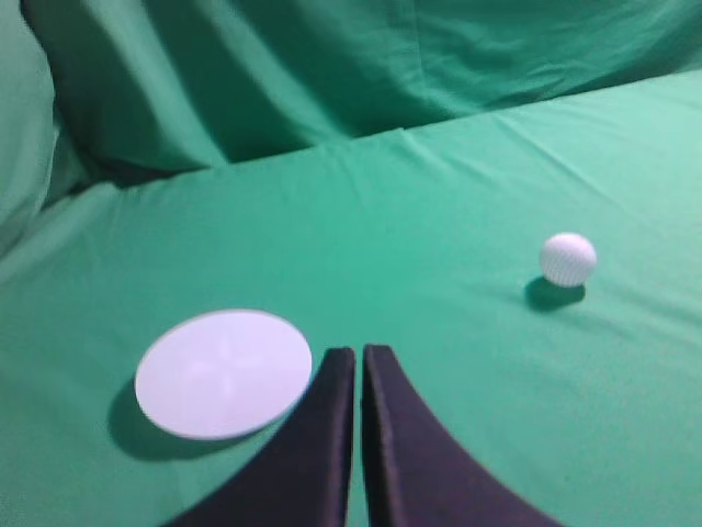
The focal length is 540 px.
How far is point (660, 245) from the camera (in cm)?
44.5
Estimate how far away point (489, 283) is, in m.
0.432
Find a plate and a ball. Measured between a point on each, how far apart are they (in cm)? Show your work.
Plate: at (224, 372), depth ≈ 37.3 cm
Ball: at (569, 259), depth ≈ 39.3 cm
Offset across the image ≈ 25.8 cm
Depth offset = 39.3 − 37.3 = 2.0 cm
Distance = √(offset across the image² + depth offset²) = √(25.8² + 2.0²) = 25.9 cm
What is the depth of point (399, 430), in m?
0.083
